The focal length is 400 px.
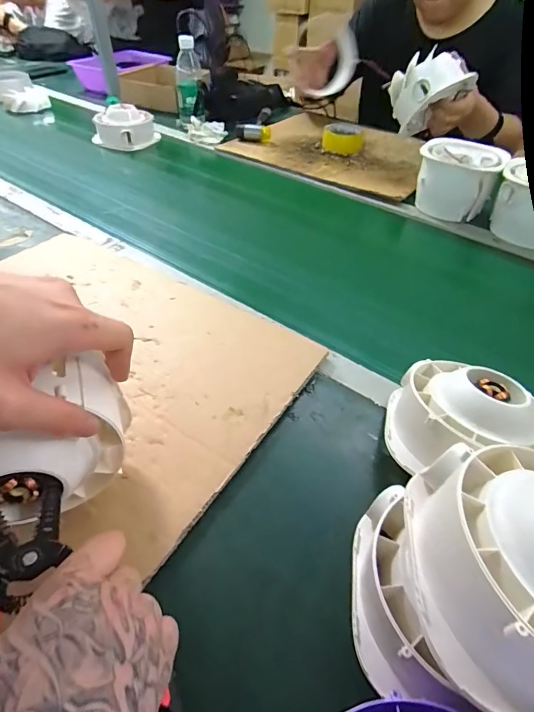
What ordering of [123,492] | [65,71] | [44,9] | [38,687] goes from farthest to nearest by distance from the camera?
1. [44,9]
2. [65,71]
3. [123,492]
4. [38,687]

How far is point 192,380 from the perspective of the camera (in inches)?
16.50

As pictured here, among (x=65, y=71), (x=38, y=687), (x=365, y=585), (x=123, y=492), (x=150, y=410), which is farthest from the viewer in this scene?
(x=65, y=71)

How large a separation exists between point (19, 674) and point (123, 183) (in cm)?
83.4

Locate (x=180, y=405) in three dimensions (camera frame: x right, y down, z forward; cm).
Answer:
(-8.5, 4.9, 39.5)

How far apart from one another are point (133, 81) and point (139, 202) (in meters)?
0.666

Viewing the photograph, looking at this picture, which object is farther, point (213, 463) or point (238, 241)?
point (238, 241)

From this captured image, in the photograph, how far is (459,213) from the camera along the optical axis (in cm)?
71.2

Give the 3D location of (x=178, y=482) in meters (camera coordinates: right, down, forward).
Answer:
(-0.072, 0.104, 0.331)

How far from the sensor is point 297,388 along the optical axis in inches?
16.26

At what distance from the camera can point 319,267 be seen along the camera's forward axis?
610 millimetres

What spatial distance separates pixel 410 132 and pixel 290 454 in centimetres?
78.6

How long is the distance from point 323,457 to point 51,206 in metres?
0.644

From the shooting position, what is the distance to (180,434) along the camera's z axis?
371 mm

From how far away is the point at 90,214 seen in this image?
0.716m

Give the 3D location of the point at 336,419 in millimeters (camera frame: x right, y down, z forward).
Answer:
(69, 63, 401)

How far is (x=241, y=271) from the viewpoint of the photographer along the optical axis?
599 mm

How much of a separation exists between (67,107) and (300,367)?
1160 millimetres

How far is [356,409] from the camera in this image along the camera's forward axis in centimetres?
41.1

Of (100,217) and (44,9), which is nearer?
(100,217)

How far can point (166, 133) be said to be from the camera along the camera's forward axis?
40.98 inches

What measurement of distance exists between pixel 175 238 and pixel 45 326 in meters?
0.480
